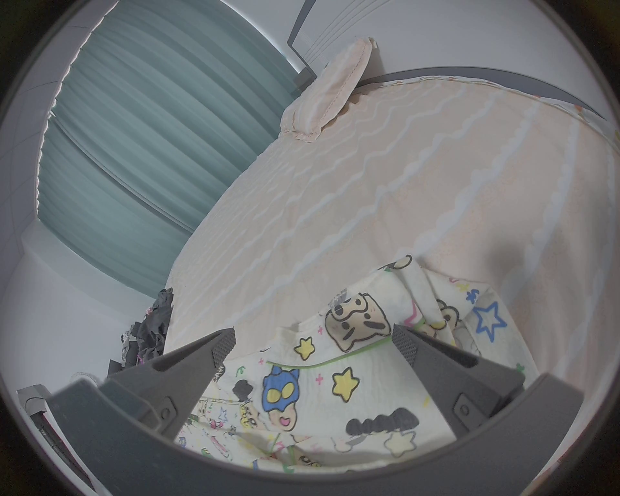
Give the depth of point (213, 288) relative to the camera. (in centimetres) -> 37.0 centimetres
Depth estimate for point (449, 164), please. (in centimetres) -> 13.9 centimetres
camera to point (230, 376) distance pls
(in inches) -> 7.4 inches
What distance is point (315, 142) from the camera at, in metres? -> 0.428 metres
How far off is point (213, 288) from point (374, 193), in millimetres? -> 397 millimetres
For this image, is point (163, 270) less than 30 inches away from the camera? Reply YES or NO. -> NO
